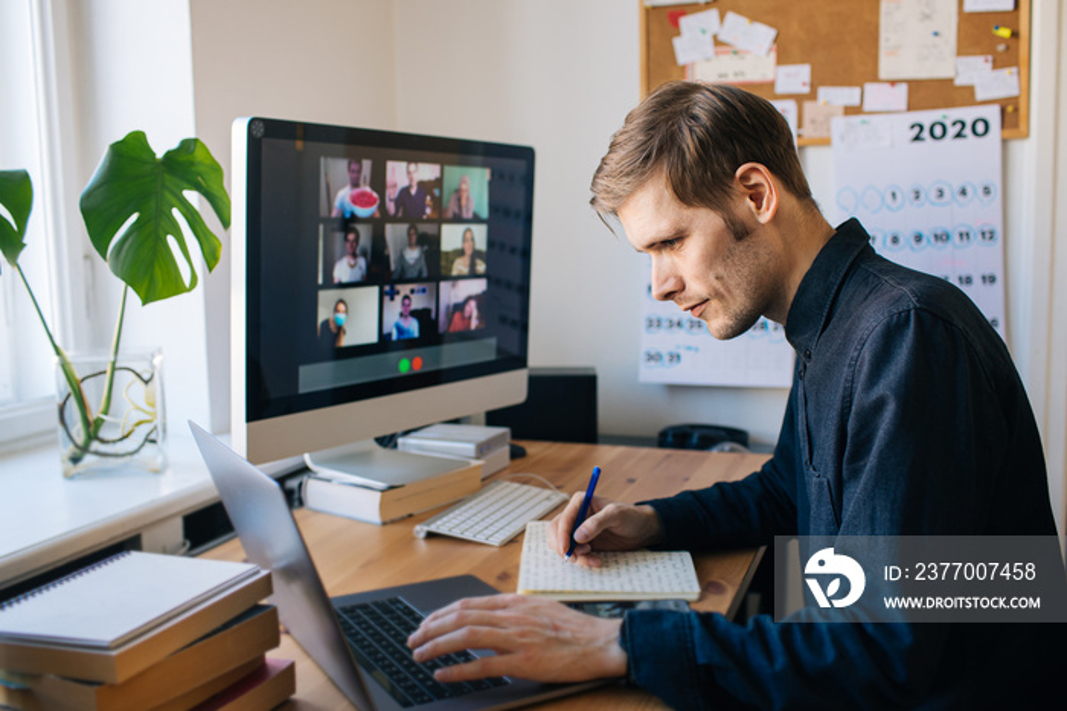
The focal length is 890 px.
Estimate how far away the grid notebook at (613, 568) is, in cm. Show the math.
Edges: (520, 556), (700, 587)
Real span ≈ 22.3 cm
Apparent span = √((700 − 520)² + (587 − 556)²) = 183 px
Distance = focal length × real span / apparent span = 890 × 22.3 / 183 = 108.5 cm
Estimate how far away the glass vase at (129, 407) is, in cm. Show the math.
Edges: (98, 353), (98, 471)
Real span ≈ 18.8 cm
Apparent span = 471 − 353 = 118 px
Distance = focal length × real span / apparent span = 890 × 18.8 / 118 = 141.8 cm
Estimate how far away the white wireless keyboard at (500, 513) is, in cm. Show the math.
Edges: (414, 533), (567, 496)
Real span ≈ 24.0 cm
Apparent span = √((567 − 414)² + (533 − 496)²) = 157 px
Distance = focal length × real span / apparent span = 890 × 24.0 / 157 = 136.1 cm
